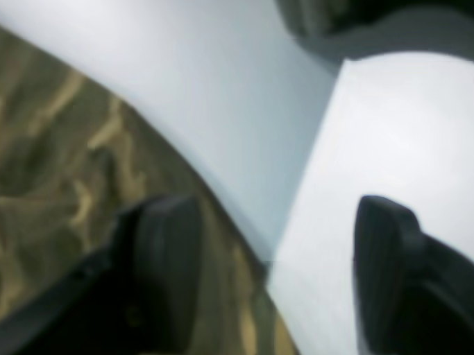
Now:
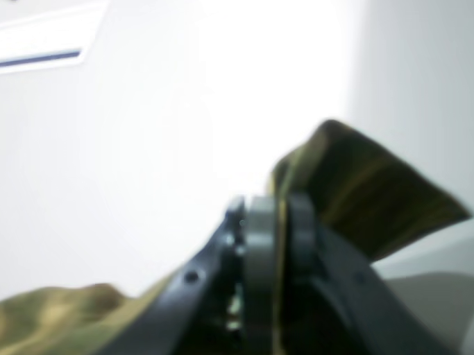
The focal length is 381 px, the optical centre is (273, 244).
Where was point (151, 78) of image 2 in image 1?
out of view
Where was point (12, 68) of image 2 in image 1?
out of view
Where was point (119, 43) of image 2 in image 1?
out of view
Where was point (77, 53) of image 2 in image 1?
out of view
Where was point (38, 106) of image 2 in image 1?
out of view
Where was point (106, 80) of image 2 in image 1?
out of view
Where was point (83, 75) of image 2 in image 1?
out of view
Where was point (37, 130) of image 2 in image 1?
out of view
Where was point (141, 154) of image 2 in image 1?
out of view
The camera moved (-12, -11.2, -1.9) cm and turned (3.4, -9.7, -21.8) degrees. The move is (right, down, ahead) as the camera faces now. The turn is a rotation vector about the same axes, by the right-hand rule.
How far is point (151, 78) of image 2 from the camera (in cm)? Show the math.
Match in image 1: out of view, so can't triangulate
Estimated depth ≈ 37.3 cm
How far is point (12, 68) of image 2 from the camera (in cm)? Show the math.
Match in image 1: out of view, so can't triangulate
Estimated depth ≈ 46.9 cm
